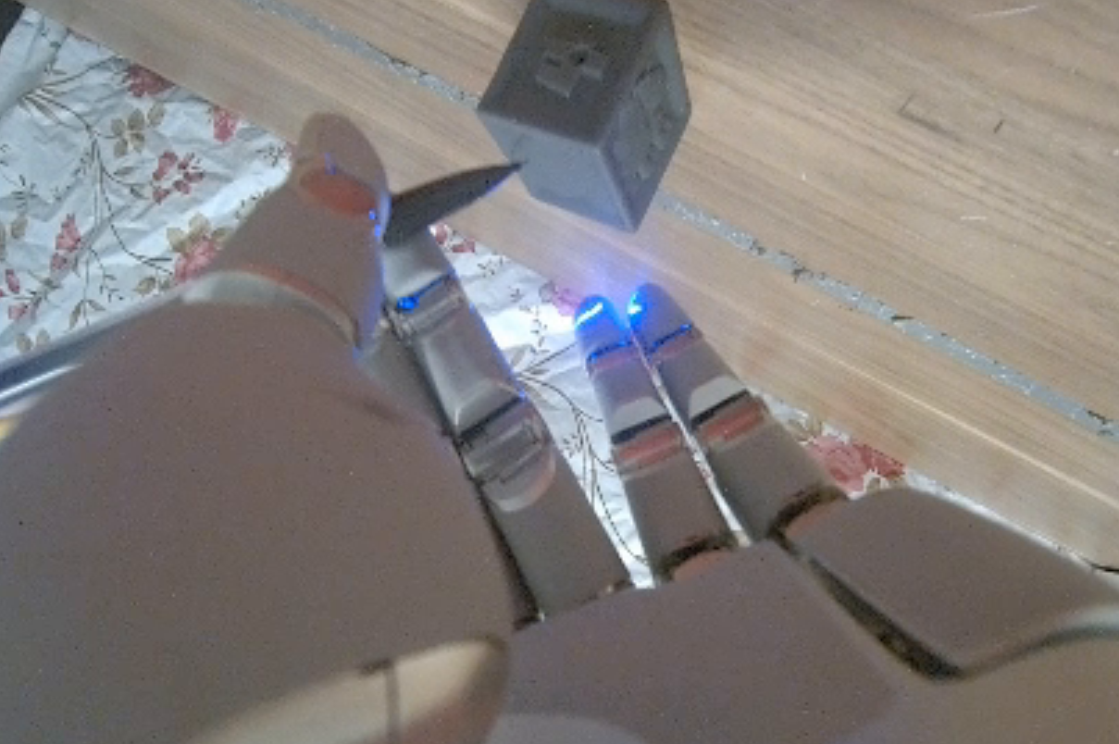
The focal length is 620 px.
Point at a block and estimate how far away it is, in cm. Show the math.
Position in the image: (584, 104)
Edges: (504, 53), (682, 138)
Size in the image = sqrt((682 - 504)^2 + (138 - 53)^2) = 197 px
Actual size ≈ 7.4 cm
Distance = focal length * actual size / size in the image = 620 * 7.4 / 197 = 23.3 cm
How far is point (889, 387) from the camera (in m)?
0.429
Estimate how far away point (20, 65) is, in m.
0.638
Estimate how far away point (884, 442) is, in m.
0.550
